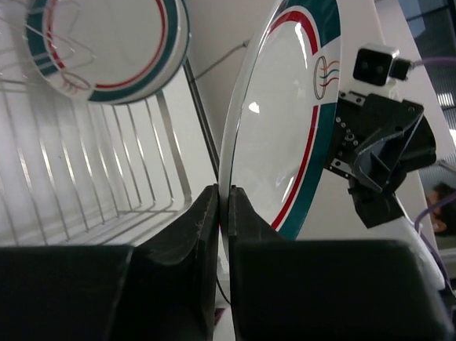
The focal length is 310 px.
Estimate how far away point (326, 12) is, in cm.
21.0
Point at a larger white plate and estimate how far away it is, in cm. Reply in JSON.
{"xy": [283, 103], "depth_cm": 21.9}
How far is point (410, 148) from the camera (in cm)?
38.7
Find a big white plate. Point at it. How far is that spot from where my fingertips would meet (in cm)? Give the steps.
Where the fingertips would meet: pixel (224, 191), depth ~ 14.9 cm
Big white plate: pixel (102, 21), depth ~ 41.2 cm
Forward = object depth - fingertip depth = 41.2 - 14.9 = 26.3 cm
Right of the fingertips ~ -17.7 cm
Down from the fingertips ~ -19.6 cm
Distance = sqrt(forward**2 + right**2 + down**2) = sqrt(26.3**2 + (-17.7)**2 + (-19.6)**2) = 37.3 cm
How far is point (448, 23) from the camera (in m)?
3.29
